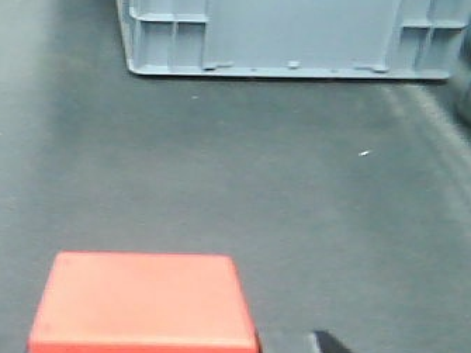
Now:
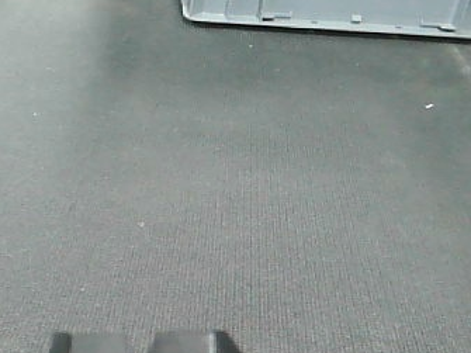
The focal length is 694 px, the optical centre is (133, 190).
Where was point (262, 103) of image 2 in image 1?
[207, 159]
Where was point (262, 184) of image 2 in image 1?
[210, 248]
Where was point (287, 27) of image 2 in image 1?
[229, 76]
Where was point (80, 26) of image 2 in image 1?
[29, 83]
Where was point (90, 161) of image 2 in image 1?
[44, 233]
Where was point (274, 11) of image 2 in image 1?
[216, 62]
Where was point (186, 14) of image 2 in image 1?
[131, 68]
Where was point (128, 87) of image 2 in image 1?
[78, 150]
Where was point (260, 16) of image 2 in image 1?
[203, 66]
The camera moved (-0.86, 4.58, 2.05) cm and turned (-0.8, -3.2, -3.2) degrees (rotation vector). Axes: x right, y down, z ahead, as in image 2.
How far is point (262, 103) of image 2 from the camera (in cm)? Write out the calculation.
Match in image 1: (207, 159)
Lens distortion: small
With the camera's turn undone = (207, 159) rotated by (0.8, 3.2, 3.2) degrees = (248, 154)
Parallax in y = 154 − 103 = 51 px
Pixels from centre = 154 − 190 = -36 px
Depth = (focal length × move down − pixels from centre × move ahead) ÷ parallax = (694 × 4.58 − (-36) × 2.05) ÷ 51 = (3178.52 − (-73.8)) ÷ 51 = 3252.32 ÷ 51 = 63.8 cm
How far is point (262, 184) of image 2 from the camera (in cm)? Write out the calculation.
Match in image 1: (210, 248)
Lens distortion: small
With the camera's turn undone = (210, 248) rotated by (0.8, 3.2, 3.2) degrees = (246, 244)
Parallax in y = 244 − 184 = 60 px
Pixels from centre = 244 − 190 = 54 px
Depth = (focal length × move down − pixels from centre × move ahead) ÷ parallax = (694 × 4.58 − 54 × 2.05) ÷ 60 = (3178.52 − 110.7) ÷ 60 = 3067.82 ÷ 60 = 51.1 cm
